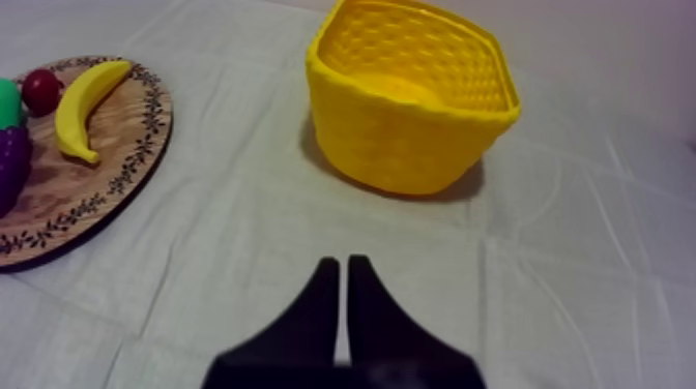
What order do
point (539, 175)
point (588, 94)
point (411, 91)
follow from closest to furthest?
point (539, 175) → point (411, 91) → point (588, 94)

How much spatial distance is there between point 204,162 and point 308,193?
0.100 metres

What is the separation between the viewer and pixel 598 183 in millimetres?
449

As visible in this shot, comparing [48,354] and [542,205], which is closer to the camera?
[48,354]

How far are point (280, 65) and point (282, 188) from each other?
200 millimetres

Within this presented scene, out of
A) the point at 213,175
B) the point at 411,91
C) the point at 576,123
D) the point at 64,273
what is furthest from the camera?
the point at 576,123

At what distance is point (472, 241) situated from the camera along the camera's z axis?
0.345m

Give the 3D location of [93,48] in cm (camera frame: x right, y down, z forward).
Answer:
(-36.5, -20.3, 43.7)

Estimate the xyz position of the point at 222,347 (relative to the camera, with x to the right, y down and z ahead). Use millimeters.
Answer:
(-91, 100, 241)

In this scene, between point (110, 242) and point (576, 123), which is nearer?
point (110, 242)

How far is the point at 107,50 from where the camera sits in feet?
1.434

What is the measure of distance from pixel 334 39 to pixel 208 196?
0.198m

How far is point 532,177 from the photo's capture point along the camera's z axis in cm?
42.4

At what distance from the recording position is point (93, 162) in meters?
0.309

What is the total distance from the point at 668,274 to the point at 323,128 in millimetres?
427

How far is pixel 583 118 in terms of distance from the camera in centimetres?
55.4

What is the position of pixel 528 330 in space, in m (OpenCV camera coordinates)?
(0.137, 0.110, 0.294)

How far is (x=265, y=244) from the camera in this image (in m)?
0.301

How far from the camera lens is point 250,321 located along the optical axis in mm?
259

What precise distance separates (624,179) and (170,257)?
21.63 inches

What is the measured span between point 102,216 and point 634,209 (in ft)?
1.908

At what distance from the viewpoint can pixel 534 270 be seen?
0.336m

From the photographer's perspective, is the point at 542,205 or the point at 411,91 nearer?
the point at 542,205
